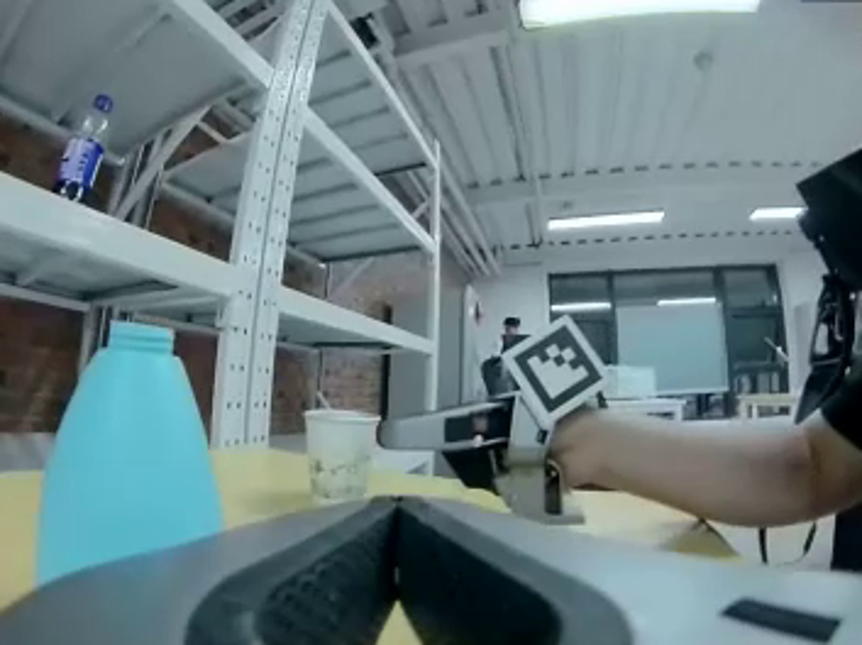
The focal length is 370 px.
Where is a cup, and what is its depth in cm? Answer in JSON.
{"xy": [343, 453], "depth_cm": 32.7}
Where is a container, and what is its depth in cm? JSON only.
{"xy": [128, 438], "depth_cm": 10.4}
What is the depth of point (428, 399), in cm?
146.1
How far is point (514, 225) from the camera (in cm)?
450.8
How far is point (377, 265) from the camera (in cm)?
254.4
